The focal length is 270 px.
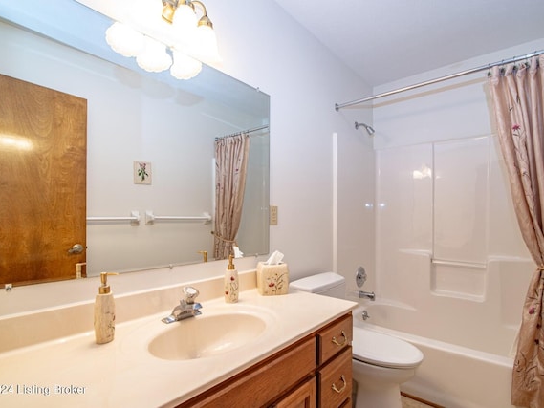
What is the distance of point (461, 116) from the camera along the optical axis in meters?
2.13

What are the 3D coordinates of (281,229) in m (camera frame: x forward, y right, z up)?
(1.57, 0.06, -0.15)

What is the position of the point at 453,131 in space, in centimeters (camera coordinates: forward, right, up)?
(217, 148, 59)

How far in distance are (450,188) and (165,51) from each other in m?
2.23

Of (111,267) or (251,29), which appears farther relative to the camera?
(251,29)

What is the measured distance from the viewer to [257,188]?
1469mm

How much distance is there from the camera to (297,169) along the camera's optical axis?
169cm

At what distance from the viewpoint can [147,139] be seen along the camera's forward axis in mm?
1059

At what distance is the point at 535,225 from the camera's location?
1.50m

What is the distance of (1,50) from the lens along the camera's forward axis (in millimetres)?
770

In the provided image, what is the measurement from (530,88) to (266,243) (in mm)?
1811

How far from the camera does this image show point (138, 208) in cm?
103

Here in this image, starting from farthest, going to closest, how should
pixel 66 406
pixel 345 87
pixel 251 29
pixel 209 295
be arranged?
pixel 345 87 > pixel 251 29 > pixel 209 295 > pixel 66 406

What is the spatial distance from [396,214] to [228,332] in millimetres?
1968

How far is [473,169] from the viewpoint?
2.08 metres

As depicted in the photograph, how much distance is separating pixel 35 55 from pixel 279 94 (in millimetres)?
1055

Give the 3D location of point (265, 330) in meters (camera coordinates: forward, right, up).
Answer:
(0.90, -0.02, -0.41)

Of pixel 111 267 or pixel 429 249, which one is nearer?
pixel 111 267

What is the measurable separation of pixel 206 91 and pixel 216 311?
934 mm

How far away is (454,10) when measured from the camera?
5.05ft

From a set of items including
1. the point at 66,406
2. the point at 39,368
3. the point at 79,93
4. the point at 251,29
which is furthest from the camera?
the point at 251,29

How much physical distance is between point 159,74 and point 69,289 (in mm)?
813
